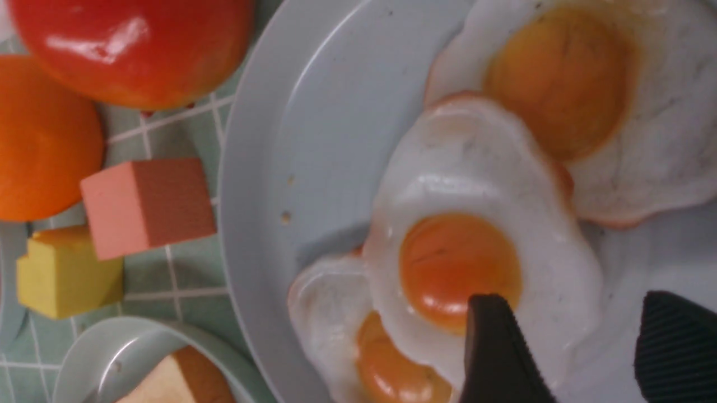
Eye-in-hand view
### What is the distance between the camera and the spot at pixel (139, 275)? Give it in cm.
about 26.2 cm

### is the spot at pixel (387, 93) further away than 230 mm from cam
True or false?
false

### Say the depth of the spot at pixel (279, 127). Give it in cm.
about 19.9 cm

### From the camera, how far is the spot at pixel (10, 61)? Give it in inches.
about 9.2 in

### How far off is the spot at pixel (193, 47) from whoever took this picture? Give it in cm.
about 16.7 cm

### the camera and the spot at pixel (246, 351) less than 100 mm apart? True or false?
false

